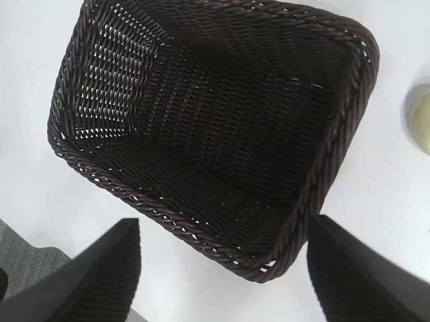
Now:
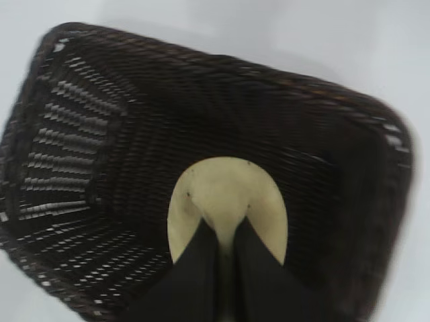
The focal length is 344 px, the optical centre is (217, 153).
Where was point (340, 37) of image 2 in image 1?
out of view
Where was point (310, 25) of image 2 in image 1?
out of view
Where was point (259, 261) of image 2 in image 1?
on the gripper
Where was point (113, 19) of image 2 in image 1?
out of view
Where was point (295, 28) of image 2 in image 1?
out of view
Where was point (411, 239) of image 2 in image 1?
[395, 154]
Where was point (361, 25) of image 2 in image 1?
out of view
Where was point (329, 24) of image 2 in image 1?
out of view
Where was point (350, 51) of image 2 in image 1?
out of view
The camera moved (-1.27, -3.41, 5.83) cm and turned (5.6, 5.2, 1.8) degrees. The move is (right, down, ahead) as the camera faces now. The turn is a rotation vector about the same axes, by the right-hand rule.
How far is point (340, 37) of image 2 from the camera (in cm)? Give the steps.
Match in image 1: out of view, so can't triangulate
Estimated depth ≈ 28.7 cm
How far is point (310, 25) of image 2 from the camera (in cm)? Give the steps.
Match in image 1: out of view, so can't triangulate
Estimated depth ≈ 30.0 cm
